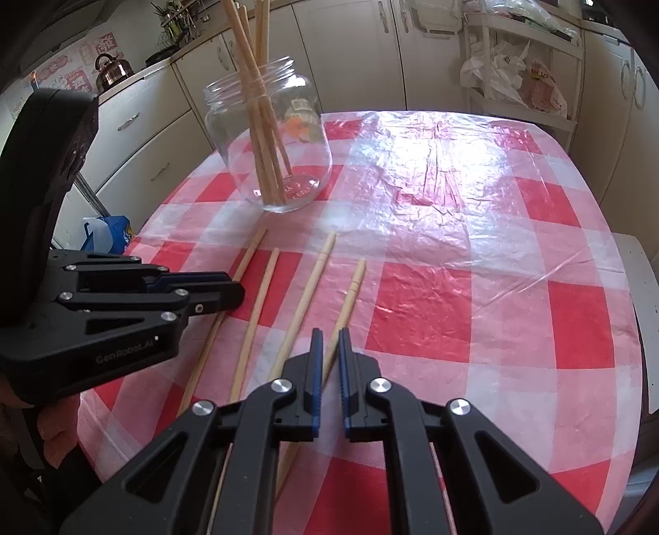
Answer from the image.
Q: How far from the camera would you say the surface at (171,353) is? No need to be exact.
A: 0.09 meters
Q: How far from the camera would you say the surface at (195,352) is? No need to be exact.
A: 0.14 meters
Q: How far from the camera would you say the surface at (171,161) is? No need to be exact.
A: 1.04 meters
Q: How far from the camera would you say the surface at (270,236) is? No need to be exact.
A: 0.19 meters
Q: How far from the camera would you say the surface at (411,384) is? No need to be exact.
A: 0.11 meters
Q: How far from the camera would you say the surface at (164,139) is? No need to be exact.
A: 0.96 meters
